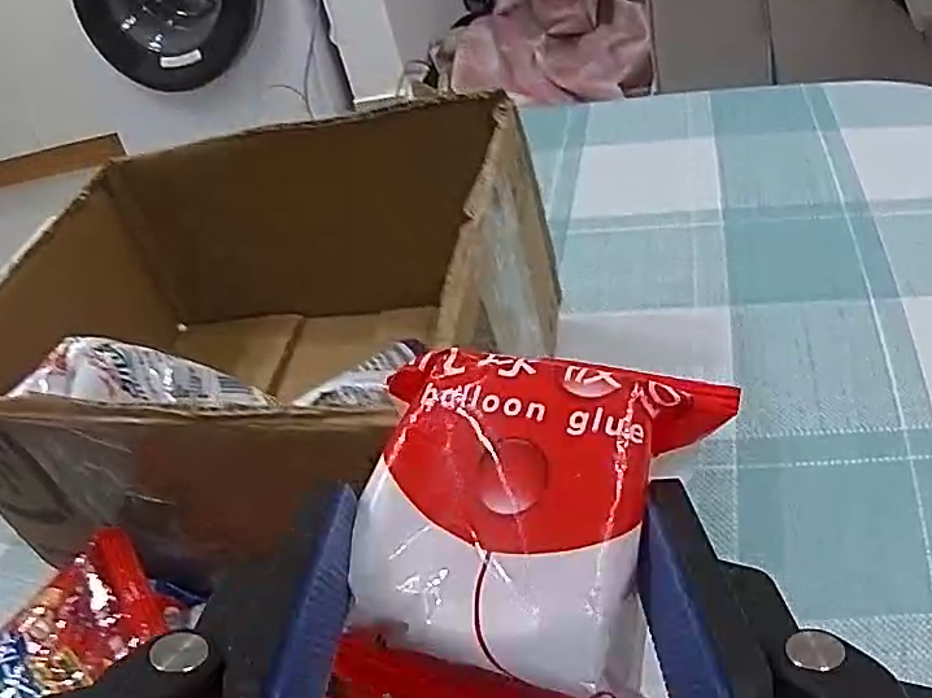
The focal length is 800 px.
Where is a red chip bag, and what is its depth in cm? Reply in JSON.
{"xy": [502, 501], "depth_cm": 11.0}
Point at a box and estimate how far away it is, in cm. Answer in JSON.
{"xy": [278, 256], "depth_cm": 37.3}
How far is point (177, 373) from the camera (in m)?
0.282
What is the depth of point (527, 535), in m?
0.107
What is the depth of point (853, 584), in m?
0.227
